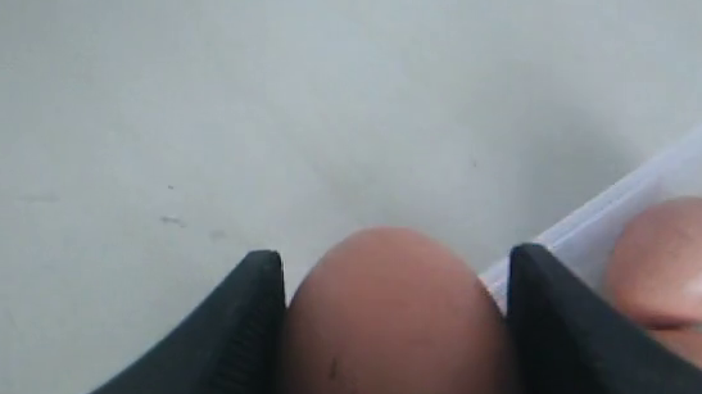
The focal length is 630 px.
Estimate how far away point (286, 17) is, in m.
0.354
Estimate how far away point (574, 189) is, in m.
0.289
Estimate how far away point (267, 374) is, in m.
0.104
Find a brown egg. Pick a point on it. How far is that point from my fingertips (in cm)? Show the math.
Where the fingertips would meet: at (395, 297), depth ≈ 12.0 cm
Brown egg: at (398, 362), depth ≈ 9.1 cm
Forward = object depth − fingertip depth = 9.1 − 12.0 = -2.9 cm
Right of the fingertips ≈ 0.0 cm
Down from the fingertips ≈ 0.1 cm
Distance = √(forward² + right² + down²) = √((-2.9)² + 0.0² + 0.1²) = 2.9 cm
